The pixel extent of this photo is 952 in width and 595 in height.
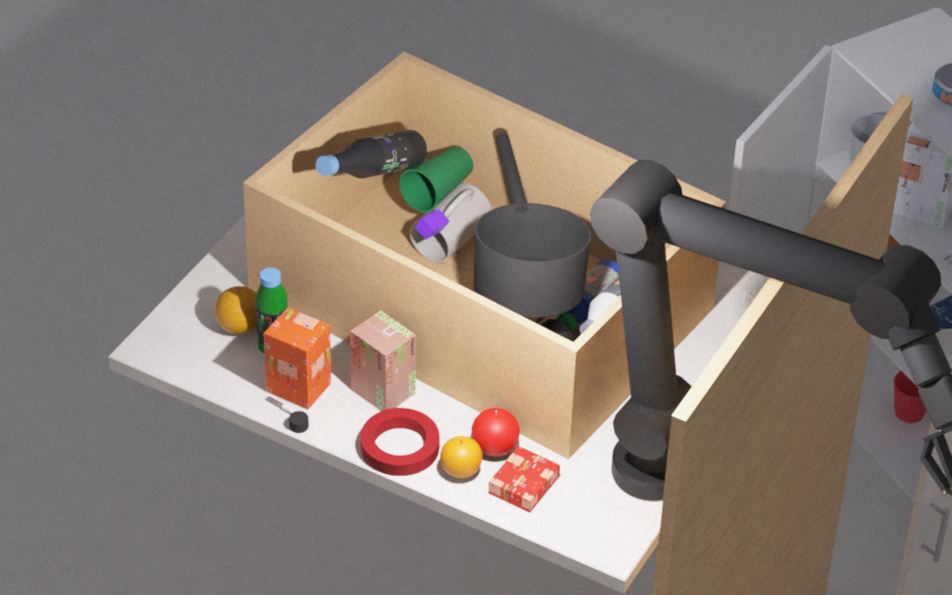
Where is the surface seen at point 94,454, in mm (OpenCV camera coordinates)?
(-708, 290, 4784)

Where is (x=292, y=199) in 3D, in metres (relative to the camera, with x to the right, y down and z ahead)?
(-0.282, -0.150, 3.971)

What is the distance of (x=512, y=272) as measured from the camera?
3.710 meters

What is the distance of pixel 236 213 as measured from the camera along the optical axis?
5.283 meters

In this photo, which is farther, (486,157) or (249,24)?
(249,24)

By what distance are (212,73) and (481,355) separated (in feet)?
6.705

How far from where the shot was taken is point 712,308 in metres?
3.992

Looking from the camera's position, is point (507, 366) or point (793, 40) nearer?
point (507, 366)

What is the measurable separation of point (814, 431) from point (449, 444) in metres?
0.649

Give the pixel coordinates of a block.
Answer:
(432, 224)

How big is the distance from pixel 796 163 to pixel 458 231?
80.0 cm

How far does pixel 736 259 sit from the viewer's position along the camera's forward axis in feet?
11.204

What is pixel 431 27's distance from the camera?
5.753 meters

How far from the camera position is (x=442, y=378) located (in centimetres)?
383.0

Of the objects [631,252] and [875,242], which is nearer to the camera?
[631,252]

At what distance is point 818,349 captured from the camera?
3.843 m

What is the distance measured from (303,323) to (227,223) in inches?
59.67

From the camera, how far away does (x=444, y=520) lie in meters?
4.683
